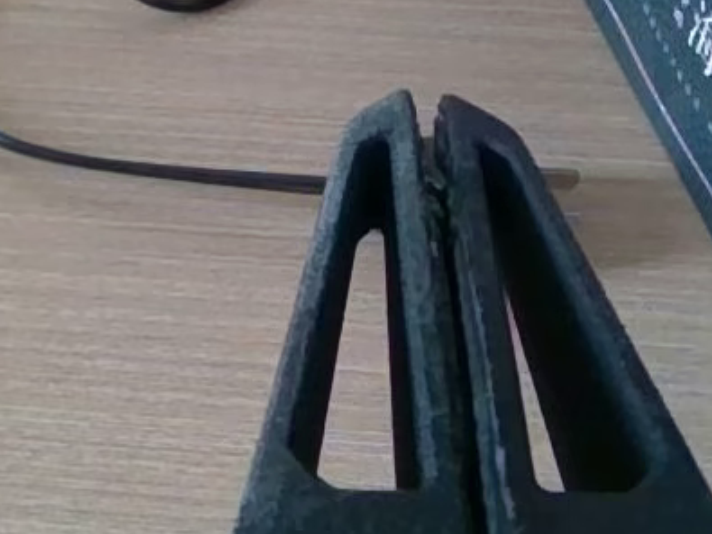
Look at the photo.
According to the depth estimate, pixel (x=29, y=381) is twenty-six centimetres from the camera.
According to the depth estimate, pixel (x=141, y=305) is twenty-eight centimetres from the camera.
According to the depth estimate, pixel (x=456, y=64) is thirty-three centimetres from the camera.
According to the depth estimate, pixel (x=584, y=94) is thirty-three centimetres from the camera.
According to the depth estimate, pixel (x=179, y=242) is twenty-nine centimetres from the camera.
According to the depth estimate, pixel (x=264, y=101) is thirty-two centimetres from the camera.
